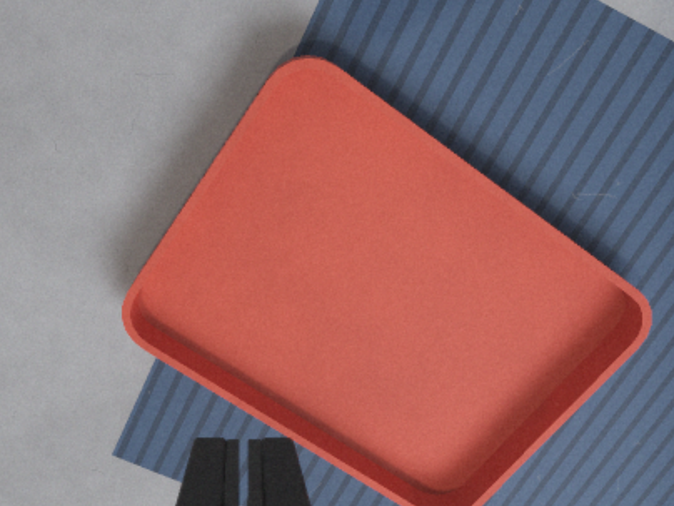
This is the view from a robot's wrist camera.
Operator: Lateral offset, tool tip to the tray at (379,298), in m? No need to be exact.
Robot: 0.05m to the right
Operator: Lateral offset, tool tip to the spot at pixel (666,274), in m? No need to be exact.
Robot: 0.17m to the right
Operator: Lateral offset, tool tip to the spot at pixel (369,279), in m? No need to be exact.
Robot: 0.05m to the right
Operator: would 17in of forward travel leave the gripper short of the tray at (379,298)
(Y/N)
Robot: N
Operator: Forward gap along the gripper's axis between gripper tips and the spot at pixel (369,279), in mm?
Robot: 187mm
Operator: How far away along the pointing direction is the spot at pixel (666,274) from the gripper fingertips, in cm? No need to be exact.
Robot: 18cm
